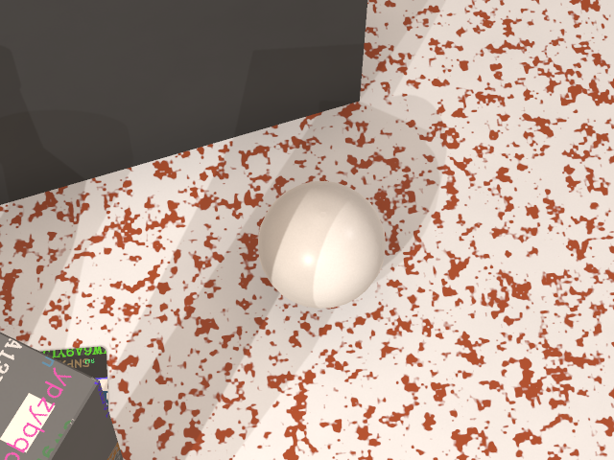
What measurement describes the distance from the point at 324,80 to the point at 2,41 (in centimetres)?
16.9

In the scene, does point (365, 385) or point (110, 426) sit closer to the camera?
point (110, 426)

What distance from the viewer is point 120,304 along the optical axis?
0.68m

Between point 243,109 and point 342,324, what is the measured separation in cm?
11.3

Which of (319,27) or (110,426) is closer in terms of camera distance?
(110,426)

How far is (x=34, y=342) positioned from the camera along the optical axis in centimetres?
67.0

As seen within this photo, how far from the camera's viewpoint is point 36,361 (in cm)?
48.2

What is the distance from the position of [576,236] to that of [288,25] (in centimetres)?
16.9

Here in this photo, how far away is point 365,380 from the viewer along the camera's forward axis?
0.66 meters

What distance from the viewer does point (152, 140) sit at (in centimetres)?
69.8

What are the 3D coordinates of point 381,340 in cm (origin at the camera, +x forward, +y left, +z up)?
(67.3, -3.4, -5.0)

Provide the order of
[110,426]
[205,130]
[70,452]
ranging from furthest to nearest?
1. [205,130]
2. [110,426]
3. [70,452]

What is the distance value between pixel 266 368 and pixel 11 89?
0.17m

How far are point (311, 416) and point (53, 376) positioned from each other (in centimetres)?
19.8

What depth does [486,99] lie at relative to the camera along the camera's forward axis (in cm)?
73.3

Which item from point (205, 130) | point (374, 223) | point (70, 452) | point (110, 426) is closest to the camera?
point (70, 452)

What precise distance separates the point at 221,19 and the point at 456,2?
0.17m

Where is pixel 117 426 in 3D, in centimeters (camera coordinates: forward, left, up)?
(65.3, 8.3, -8.6)

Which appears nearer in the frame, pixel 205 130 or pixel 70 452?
pixel 70 452

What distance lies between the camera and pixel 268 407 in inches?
25.89

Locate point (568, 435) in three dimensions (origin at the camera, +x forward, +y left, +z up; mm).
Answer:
(653, -115, -90)

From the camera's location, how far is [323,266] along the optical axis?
2.088 ft

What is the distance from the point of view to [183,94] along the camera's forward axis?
674 millimetres
